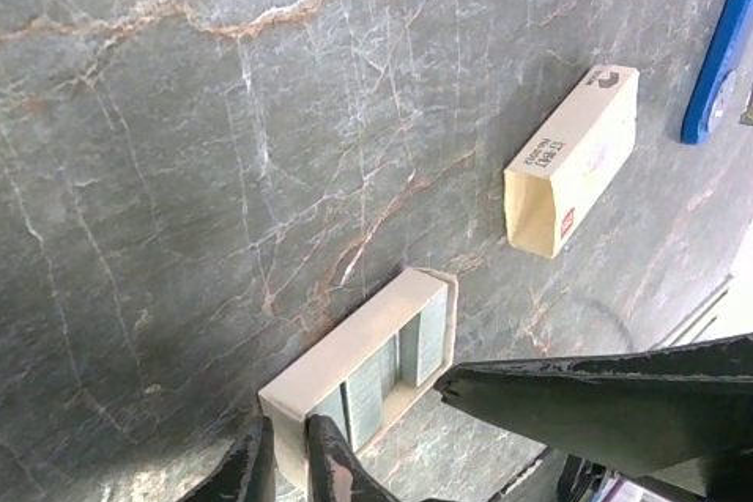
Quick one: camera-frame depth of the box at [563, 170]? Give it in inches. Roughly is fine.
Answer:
It's about 7 in away.
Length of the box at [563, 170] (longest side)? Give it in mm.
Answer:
It comes to about 62 mm.
